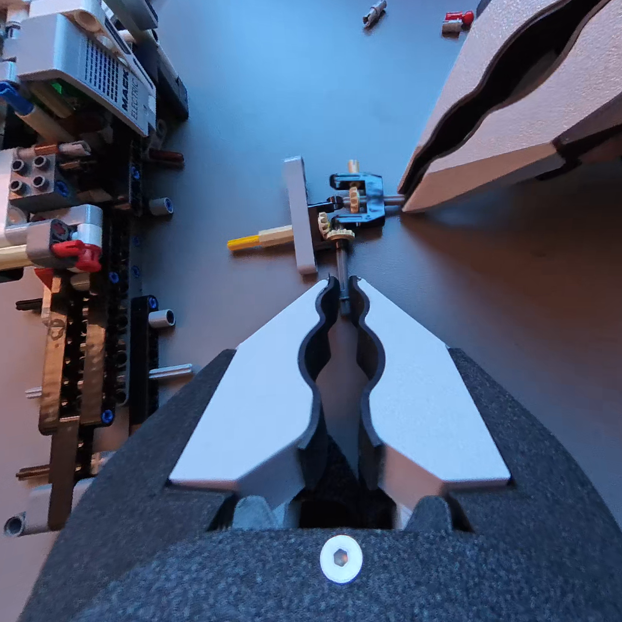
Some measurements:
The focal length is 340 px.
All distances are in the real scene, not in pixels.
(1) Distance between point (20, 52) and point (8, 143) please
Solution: They're about 0.035 m apart.
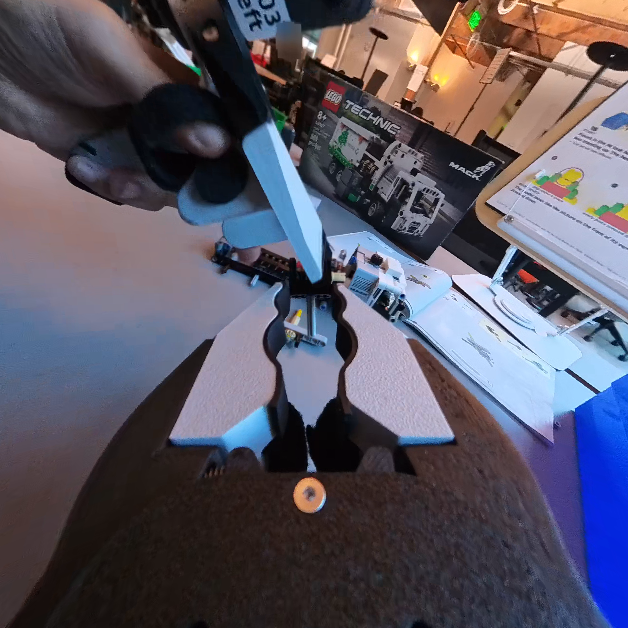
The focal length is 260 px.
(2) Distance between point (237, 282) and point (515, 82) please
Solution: They're about 7.279 m apart.
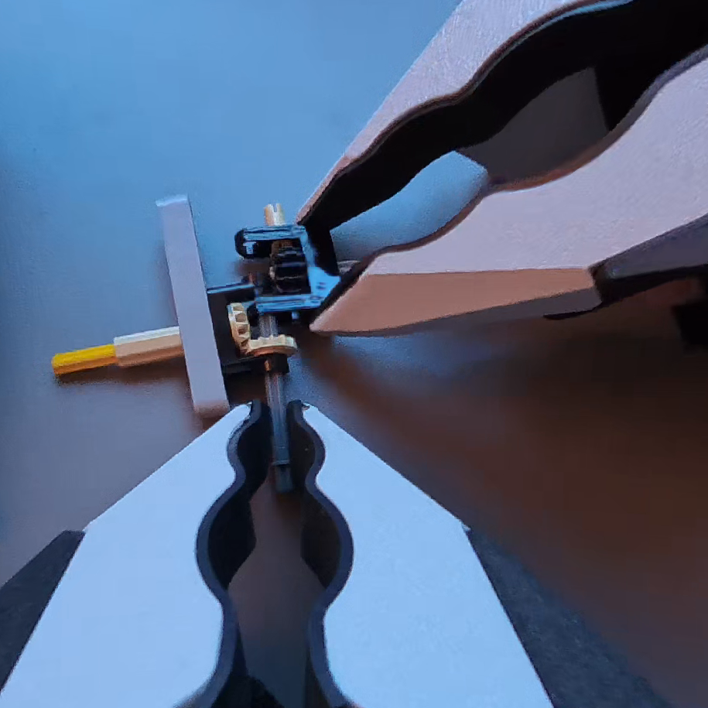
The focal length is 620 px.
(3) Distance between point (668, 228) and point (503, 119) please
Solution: They're about 0.052 m apart.
